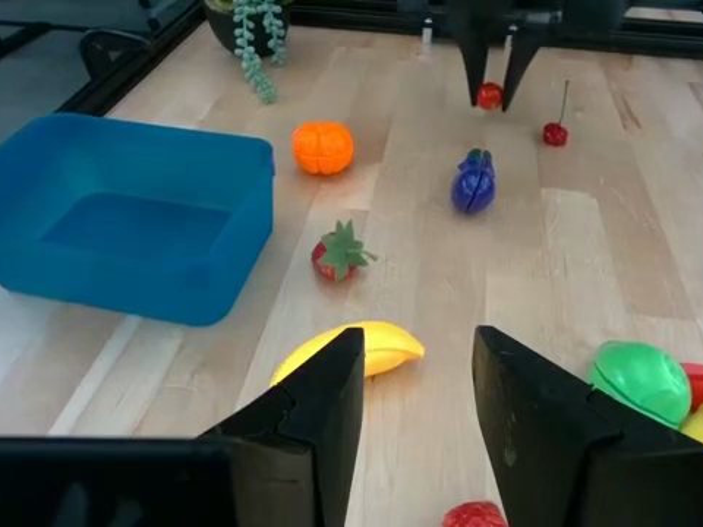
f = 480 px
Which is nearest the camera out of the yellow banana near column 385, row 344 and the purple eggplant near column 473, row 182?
The yellow banana.
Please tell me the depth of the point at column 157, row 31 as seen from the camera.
594mm.
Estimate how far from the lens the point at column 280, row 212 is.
381mm.
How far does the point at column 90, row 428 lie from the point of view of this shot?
261mm.
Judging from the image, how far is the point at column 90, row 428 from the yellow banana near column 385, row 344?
166mm.
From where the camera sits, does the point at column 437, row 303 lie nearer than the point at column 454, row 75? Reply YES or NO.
YES.
